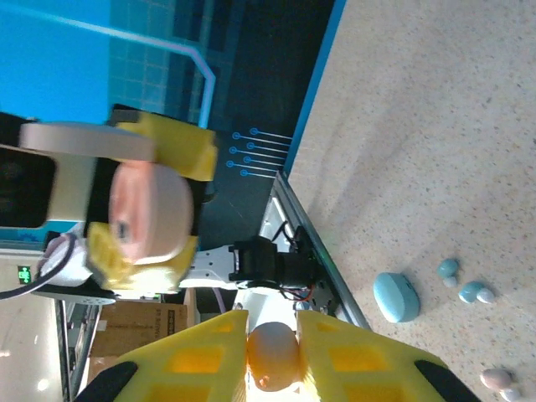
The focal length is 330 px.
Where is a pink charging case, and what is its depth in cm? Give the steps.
Position in the image: (152, 201)
Edges: (151, 162), (151, 263)
Size in pixels = 263 - 162 = 101 px
Actual size: about 3.7 cm
Distance = focal length * actual size / size in pixels = 330 * 3.7 / 101 = 12.1 cm
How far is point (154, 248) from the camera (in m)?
0.117
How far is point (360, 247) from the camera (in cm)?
47.1
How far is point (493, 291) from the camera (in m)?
0.281
